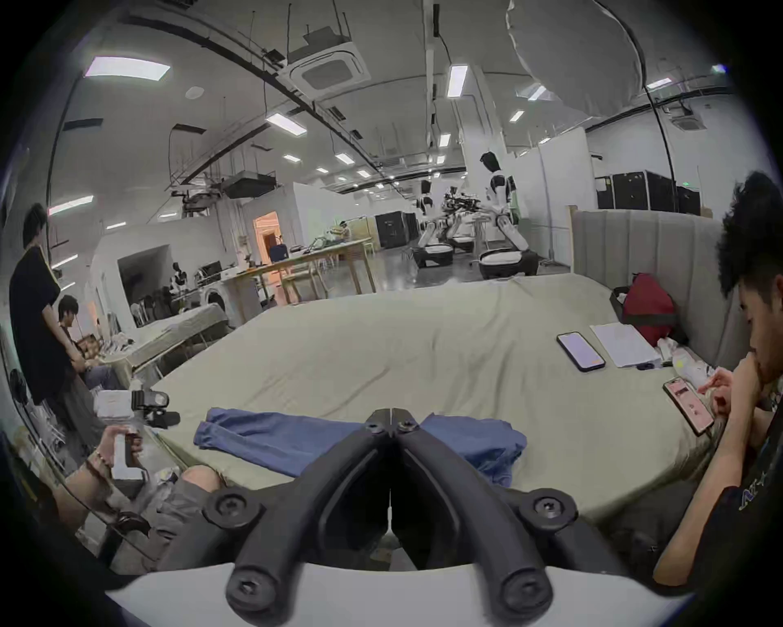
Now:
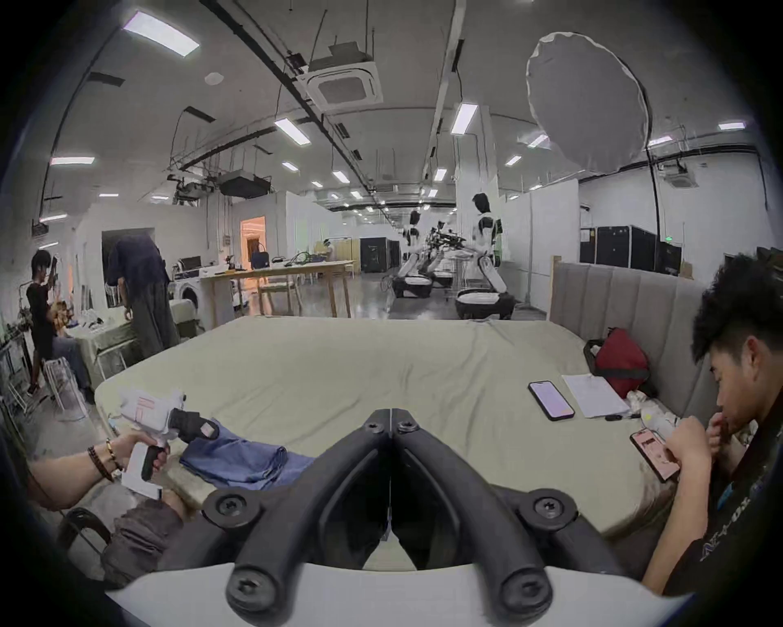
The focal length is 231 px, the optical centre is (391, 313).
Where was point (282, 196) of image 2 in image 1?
[289, 188]
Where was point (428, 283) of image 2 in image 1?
[449, 249]
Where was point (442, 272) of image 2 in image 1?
[462, 238]
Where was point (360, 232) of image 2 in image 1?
[374, 210]
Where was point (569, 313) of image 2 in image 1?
[592, 263]
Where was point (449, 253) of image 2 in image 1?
[466, 217]
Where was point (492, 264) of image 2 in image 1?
[511, 222]
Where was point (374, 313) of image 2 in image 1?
[400, 286]
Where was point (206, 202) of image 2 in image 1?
[216, 209]
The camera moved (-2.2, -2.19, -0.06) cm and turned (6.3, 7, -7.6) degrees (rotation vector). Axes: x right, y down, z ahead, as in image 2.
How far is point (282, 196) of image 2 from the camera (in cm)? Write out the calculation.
Same point in image 1: (289, 188)
Lens distortion: too large to triangulate
Depth ≈ 629.2 cm
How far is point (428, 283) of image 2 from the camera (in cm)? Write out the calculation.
Same point in image 1: (449, 249)
Lens distortion: small
Without the rotation = (449, 249) rotated by (-6.3, -7, 7.6) degrees = (425, 283)
Parallax in x = 425 - 428 = -3 px, too small to triangulate
Depth ≈ 402.6 cm
